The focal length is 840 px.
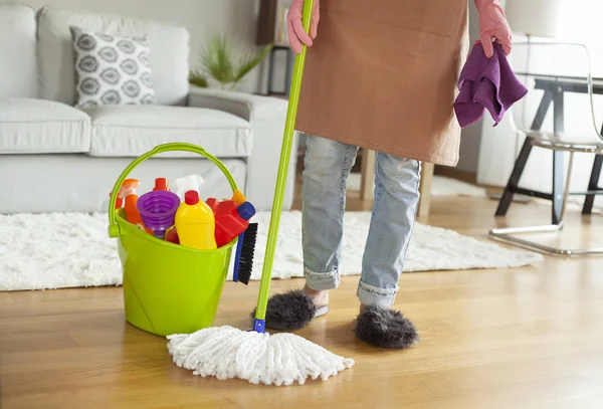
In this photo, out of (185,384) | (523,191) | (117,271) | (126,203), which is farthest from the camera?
(523,191)

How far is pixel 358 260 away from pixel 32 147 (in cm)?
120

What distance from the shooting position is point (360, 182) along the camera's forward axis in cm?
432

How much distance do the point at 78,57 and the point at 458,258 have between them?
5.65ft

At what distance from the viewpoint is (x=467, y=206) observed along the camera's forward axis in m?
4.08

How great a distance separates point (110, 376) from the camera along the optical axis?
4.95 feet

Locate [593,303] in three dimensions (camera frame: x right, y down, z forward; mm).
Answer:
(823, 281, 2379)

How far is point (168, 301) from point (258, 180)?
1.68 m

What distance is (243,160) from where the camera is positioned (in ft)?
11.0

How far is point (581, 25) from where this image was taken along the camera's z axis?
175 inches

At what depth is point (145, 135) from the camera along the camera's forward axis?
311cm

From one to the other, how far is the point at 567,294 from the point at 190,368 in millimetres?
1337

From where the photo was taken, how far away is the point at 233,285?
2230 millimetres

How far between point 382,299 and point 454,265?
861 millimetres

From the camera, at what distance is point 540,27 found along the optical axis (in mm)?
4340

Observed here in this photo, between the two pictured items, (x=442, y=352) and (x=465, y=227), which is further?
(x=465, y=227)

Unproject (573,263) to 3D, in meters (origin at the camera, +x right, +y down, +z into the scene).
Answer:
(0.94, 0.21, 2.93)

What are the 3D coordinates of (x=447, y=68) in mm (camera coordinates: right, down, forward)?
(308, -286, 1778)

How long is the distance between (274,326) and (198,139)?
150cm

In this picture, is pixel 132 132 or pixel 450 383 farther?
pixel 132 132

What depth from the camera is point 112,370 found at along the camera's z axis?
1540mm

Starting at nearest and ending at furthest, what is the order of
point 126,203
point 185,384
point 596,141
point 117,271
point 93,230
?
point 185,384 < point 126,203 < point 117,271 < point 93,230 < point 596,141

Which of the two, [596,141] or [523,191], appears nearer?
[596,141]
